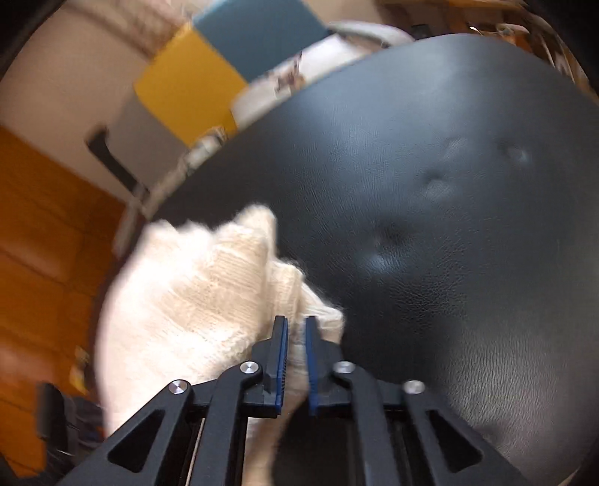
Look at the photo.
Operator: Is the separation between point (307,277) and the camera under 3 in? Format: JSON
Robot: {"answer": false}
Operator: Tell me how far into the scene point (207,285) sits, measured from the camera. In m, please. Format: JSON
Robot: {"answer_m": 0.125}
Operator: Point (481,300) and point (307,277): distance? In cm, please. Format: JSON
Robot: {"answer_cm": 11.3}
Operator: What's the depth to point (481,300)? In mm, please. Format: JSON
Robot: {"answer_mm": 88}
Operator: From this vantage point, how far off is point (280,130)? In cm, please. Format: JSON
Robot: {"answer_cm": 28.2}
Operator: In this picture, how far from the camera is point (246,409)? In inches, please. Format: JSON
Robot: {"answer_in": 2.4}
